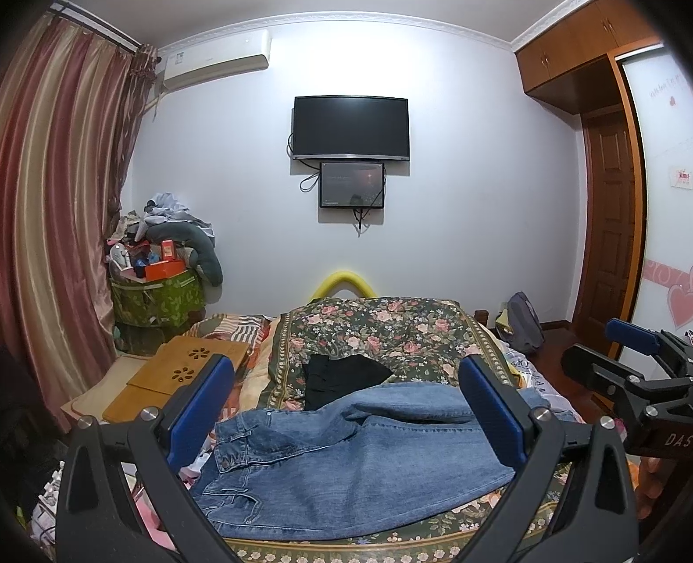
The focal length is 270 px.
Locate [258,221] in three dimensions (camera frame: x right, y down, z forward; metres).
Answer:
(-0.569, -0.390, 1.663)

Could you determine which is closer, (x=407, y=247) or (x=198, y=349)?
(x=198, y=349)

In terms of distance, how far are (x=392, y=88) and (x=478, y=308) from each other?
170.3 centimetres

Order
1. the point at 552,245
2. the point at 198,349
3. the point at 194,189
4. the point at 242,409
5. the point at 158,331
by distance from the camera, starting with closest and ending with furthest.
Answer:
the point at 242,409, the point at 198,349, the point at 158,331, the point at 194,189, the point at 552,245

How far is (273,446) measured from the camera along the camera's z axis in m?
0.407

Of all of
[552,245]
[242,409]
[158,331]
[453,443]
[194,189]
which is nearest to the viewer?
[453,443]

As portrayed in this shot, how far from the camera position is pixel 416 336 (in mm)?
874

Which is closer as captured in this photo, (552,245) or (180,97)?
(180,97)

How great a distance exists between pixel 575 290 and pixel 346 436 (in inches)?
101.39

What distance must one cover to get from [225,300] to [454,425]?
173.8 centimetres

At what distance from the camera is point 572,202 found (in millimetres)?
1673

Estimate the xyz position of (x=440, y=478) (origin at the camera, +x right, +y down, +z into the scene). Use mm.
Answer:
(126, 266, 276)

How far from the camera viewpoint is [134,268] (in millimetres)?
1271

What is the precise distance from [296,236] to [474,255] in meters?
1.240

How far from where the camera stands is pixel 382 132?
148.4 centimetres

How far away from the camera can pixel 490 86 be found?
143.0cm

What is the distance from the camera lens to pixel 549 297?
6.193 feet

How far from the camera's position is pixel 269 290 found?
5.842 ft

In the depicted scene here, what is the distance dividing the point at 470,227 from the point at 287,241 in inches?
49.36

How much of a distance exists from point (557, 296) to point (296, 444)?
249.3cm

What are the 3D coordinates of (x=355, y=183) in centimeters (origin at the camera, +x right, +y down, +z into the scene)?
(5.4, -59.4, 155.4)

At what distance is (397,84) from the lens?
4.740ft

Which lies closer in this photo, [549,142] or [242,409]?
[242,409]
